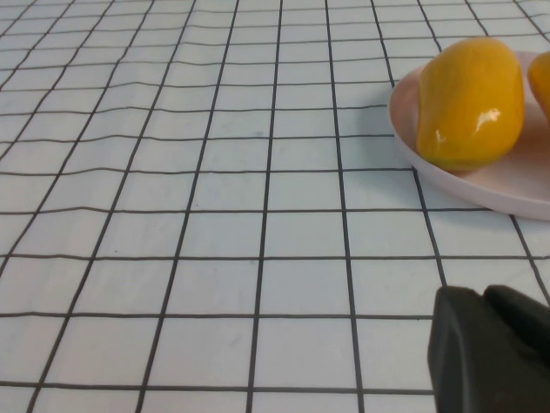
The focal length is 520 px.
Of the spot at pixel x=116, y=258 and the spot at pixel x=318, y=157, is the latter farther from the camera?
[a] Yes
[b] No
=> a
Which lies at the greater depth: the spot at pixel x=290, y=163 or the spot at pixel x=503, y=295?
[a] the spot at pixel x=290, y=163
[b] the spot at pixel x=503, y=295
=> a
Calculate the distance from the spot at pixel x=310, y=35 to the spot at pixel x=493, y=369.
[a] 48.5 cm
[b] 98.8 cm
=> a
